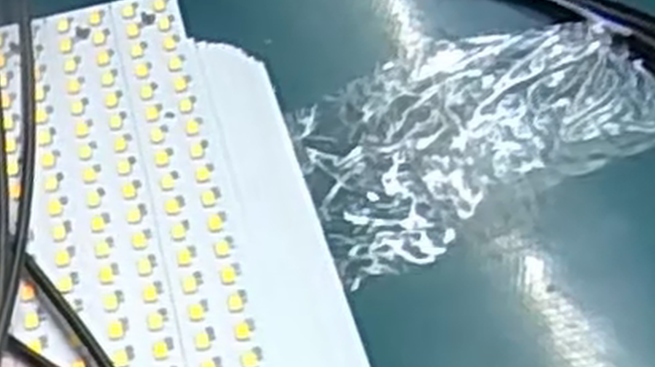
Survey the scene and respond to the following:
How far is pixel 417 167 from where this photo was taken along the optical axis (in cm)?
27.6

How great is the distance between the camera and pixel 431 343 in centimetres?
25.1

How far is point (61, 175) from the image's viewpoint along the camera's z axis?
0.251 metres

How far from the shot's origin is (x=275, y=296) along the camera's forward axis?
0.787 ft

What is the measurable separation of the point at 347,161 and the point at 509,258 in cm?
4.6

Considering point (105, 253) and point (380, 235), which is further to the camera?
point (380, 235)

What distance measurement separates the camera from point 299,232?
259mm

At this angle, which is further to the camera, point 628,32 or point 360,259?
point 628,32

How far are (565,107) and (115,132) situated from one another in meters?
0.116

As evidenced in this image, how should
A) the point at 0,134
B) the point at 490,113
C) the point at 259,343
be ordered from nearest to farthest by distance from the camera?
1. the point at 259,343
2. the point at 0,134
3. the point at 490,113

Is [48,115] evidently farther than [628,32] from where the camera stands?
No

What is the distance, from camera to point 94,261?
9.43 inches

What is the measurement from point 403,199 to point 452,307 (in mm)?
31

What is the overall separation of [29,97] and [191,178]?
0.050 m

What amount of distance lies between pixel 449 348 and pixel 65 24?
0.127 metres

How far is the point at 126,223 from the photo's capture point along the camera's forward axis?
9.61 inches

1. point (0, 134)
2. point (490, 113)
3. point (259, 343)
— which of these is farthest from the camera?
point (490, 113)

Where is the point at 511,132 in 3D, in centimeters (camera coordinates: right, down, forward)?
(4.6, -1.3, 28.0)

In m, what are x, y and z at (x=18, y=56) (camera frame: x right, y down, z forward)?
(-0.082, -0.033, 0.269)

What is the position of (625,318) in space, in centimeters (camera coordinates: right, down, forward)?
(6.7, 3.0, 25.6)

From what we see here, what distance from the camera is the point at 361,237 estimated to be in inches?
10.52

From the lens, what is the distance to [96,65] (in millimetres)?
266

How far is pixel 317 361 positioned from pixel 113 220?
57mm
